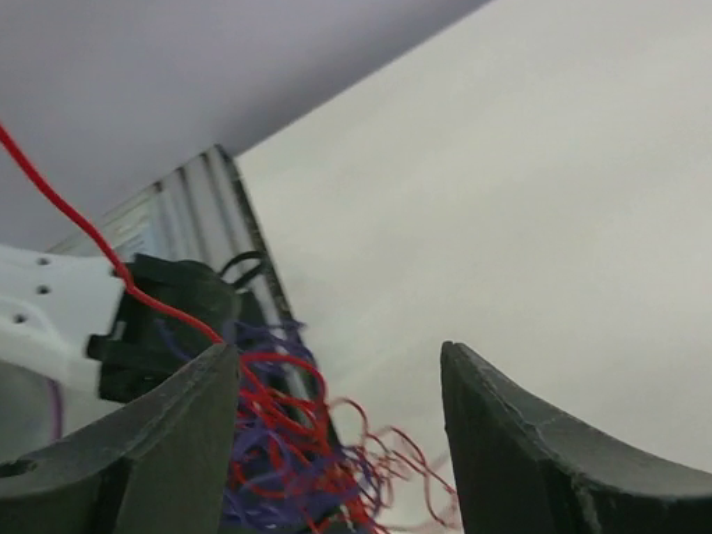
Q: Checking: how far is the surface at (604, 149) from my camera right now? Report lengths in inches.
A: That's 17.4 in.
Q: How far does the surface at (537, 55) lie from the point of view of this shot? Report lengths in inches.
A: 20.5 in, roughly.
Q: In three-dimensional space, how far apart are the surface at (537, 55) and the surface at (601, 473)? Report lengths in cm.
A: approx 51.2 cm
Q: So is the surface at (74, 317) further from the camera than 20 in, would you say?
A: No
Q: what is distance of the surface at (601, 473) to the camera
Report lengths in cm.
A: 7.0 cm.
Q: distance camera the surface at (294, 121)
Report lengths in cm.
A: Somewhere near 60.4 cm.
